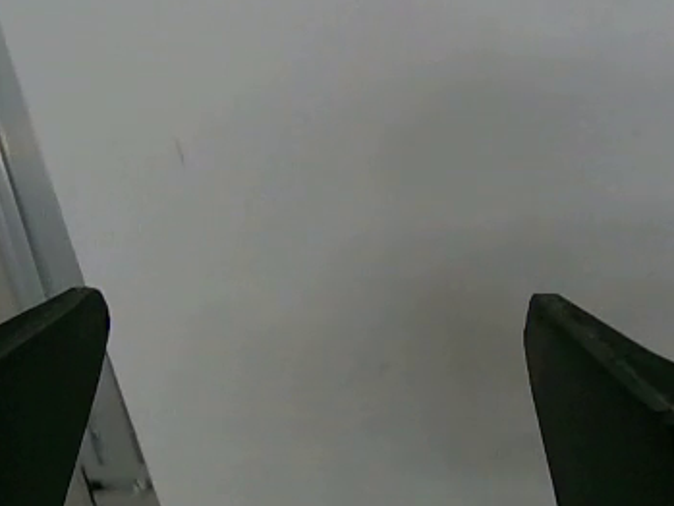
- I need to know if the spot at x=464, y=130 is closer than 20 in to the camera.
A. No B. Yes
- B
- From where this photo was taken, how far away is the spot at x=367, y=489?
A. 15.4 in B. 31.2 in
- A
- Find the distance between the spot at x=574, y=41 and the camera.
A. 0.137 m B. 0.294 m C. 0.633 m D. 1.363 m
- B
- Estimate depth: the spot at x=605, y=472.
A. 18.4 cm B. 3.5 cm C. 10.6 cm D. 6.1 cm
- C
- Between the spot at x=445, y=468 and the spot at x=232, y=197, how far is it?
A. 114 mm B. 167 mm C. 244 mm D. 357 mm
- B
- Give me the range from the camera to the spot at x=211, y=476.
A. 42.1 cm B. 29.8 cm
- A
